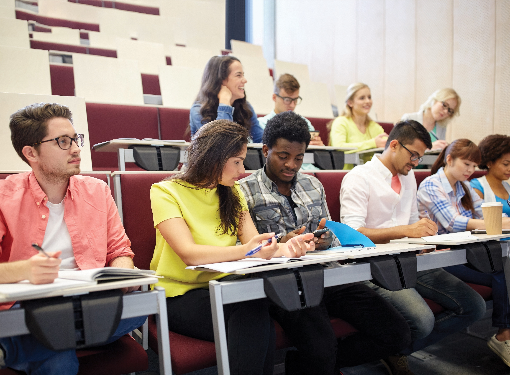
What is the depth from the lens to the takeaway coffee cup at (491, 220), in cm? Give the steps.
Opposite edges: (491, 202), (491, 234)
True span across the view ~ 9.9 cm
Span in the image = 234 - 202 = 32 px
Focal length ~ 400 px
Depth = focal length * true span / span in the image = 400 * 9.9 / 32 = 123.8 cm
